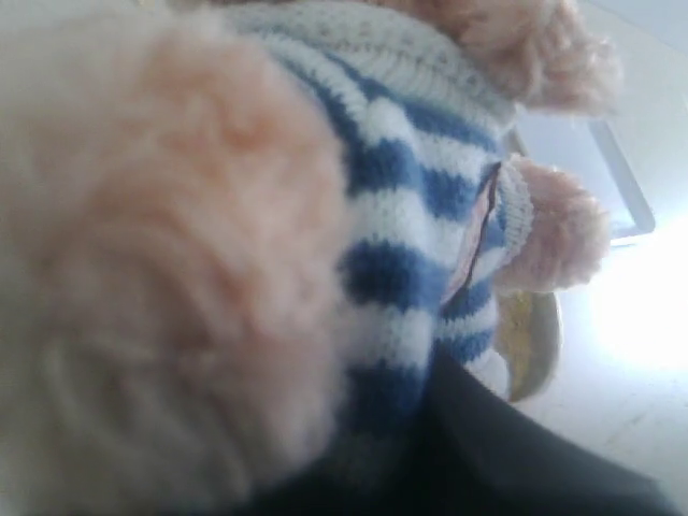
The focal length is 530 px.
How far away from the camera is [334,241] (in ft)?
0.279

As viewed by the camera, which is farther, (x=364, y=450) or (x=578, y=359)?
(x=578, y=359)

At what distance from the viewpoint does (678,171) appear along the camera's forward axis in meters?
0.731

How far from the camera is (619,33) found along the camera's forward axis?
841mm

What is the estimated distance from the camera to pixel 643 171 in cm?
66.4

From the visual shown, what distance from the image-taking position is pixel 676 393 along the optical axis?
1.618 ft

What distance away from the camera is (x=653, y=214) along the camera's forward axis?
0.589 m

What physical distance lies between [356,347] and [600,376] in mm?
427

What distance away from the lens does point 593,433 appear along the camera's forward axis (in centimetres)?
40.7

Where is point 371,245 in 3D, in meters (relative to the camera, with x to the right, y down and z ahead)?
(0.005, 0.002, 0.086)

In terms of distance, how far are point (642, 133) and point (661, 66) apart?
0.265 metres

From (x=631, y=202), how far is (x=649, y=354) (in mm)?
183

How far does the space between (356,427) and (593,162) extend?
1.956 ft

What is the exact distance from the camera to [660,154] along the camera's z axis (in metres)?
0.720

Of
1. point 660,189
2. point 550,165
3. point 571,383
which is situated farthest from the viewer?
point 660,189

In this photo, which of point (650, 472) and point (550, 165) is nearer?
point (650, 472)

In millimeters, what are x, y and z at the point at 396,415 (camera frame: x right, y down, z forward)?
(8, 28, 83)

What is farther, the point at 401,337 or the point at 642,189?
the point at 642,189

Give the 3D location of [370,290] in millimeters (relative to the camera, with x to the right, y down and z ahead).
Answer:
(5, 9, 85)

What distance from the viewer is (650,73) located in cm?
84.3

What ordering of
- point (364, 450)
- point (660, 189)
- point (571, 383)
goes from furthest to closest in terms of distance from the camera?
point (660, 189) → point (571, 383) → point (364, 450)

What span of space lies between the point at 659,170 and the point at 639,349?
313 millimetres

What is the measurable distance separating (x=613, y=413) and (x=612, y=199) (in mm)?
252
